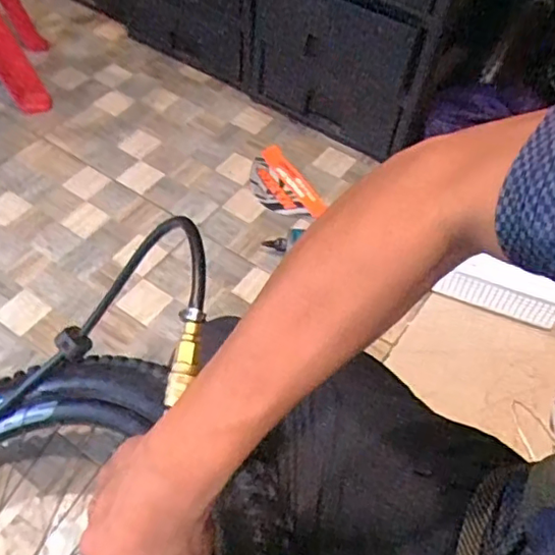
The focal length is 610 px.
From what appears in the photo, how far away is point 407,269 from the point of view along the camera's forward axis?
322mm

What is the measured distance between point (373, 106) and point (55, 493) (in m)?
0.844

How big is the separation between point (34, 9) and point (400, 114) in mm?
934

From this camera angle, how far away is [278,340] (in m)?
0.344

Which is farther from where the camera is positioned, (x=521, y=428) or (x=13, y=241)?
(x=13, y=241)

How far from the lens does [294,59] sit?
1158 mm

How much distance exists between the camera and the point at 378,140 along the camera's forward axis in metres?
1.198

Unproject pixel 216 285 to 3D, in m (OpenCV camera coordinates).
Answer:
(-0.104, 0.014, 1.035)

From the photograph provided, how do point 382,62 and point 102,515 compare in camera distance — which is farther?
point 382,62

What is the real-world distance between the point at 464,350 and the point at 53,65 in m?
1.054

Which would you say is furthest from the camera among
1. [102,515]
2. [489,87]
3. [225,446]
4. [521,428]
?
[489,87]

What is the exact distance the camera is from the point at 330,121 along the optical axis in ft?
3.969

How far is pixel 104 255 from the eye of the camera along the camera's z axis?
1046 mm

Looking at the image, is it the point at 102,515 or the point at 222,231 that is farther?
the point at 222,231

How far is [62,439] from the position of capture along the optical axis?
0.846 m

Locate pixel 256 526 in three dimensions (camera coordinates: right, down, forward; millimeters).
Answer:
(-16, 184, 451)

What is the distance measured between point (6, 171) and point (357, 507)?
0.948m

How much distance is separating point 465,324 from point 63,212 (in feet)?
2.350

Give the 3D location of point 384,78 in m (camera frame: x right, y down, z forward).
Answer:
(0.193, -0.358, 1.097)

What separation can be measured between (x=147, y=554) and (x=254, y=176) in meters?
0.876

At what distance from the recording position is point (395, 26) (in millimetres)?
1009

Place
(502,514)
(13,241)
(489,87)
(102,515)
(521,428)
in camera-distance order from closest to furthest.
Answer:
(102,515) < (502,514) < (521,428) < (13,241) < (489,87)

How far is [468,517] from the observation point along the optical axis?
0.470m
